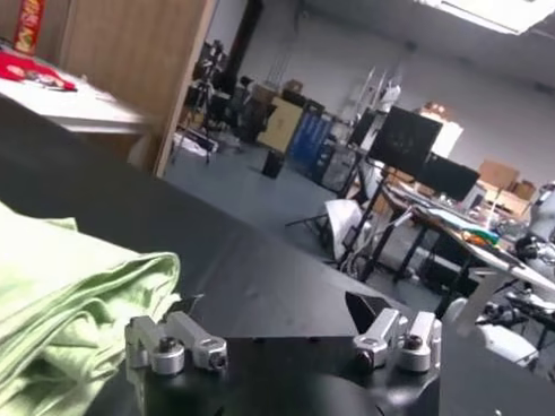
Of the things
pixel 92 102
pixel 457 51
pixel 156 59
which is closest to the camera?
pixel 92 102

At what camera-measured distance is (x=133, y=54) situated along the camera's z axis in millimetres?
1447

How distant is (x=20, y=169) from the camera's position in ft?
1.491

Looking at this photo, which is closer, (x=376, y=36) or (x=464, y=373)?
(x=464, y=373)

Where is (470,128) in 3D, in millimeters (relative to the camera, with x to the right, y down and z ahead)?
(3346, -1378, 6614)

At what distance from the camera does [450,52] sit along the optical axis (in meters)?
6.310

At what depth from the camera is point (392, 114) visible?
2182mm

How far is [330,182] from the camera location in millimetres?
6445

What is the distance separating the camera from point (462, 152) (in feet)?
22.113

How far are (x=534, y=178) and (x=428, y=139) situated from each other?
586.4 centimetres

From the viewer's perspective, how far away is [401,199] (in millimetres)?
2364

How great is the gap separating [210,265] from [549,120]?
25.198 feet

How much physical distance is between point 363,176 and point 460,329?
2370mm

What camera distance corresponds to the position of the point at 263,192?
435.8cm

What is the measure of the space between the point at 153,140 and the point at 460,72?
21.453 ft

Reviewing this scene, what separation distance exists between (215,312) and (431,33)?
702.8 centimetres

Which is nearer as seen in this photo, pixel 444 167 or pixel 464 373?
pixel 464 373

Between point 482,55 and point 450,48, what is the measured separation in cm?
50.7

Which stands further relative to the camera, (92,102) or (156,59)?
(156,59)

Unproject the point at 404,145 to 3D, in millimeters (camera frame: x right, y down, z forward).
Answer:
(703, -348, 2114)

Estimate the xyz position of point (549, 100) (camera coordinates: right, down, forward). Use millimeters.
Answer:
(4464, -1767, 6305)

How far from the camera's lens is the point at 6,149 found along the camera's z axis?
483 mm

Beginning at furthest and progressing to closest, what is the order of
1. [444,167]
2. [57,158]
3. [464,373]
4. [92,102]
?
[444,167] > [92,102] > [57,158] > [464,373]
